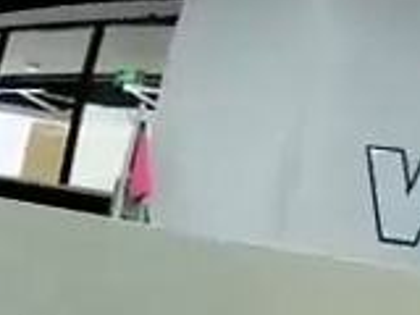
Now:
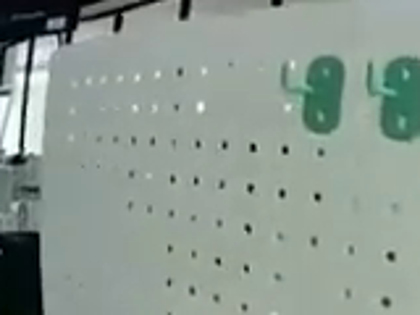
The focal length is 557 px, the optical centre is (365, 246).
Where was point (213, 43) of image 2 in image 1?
out of view
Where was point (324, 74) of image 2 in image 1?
out of view
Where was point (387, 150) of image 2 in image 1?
out of view
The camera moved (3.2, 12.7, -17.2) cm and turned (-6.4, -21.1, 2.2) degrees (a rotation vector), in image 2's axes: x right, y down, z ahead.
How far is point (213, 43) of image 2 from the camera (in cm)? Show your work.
Same point in image 1: out of view, so can't triangulate
Depth: about 35.1 cm
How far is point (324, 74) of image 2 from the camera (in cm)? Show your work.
Same point in image 1: out of view, so can't triangulate
Depth: about 30.9 cm
